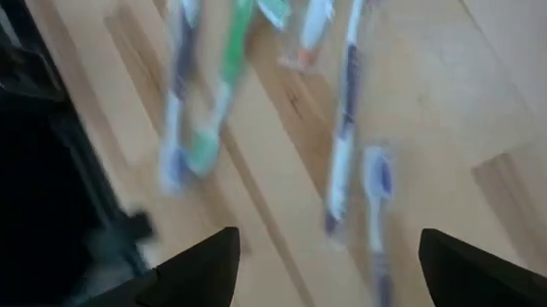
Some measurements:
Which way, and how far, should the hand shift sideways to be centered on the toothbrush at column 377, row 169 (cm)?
Roughly 3.8 centimetres right for the toothbrush at column 377, row 169.

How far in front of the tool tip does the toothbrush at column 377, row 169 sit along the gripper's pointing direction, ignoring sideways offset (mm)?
Around 103 millimetres forward.

